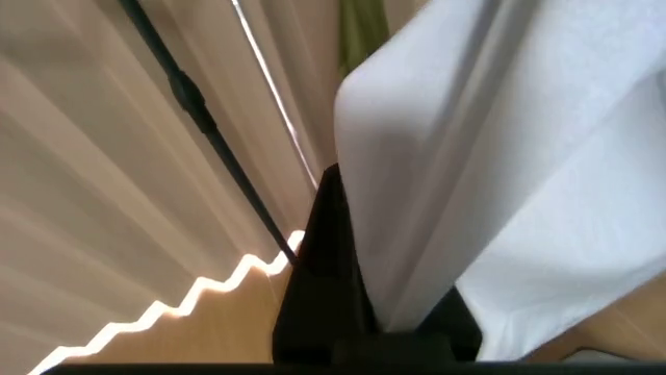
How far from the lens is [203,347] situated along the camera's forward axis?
3.290 ft

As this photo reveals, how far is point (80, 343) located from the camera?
102.3 centimetres

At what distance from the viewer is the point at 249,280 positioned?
3.578 feet

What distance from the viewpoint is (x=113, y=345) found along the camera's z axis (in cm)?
106.2

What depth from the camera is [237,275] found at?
109.1cm

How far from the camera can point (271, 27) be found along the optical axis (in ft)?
2.141

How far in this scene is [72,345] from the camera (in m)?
1.018

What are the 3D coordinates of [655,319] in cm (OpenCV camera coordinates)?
(81.3, 33.7, 84.2)

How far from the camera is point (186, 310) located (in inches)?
42.48

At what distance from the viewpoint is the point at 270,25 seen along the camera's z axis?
0.649 meters
